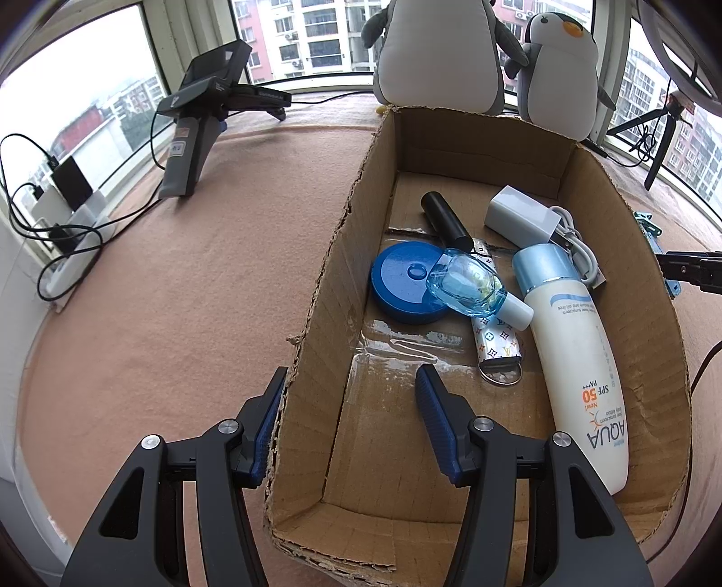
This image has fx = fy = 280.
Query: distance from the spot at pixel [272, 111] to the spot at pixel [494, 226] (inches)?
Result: 12.3 in
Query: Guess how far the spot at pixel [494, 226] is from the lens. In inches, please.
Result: 6.5 in
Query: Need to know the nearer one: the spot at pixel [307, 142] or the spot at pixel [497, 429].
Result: the spot at pixel [497, 429]
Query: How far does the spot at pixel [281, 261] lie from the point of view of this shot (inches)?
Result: 7.0 in
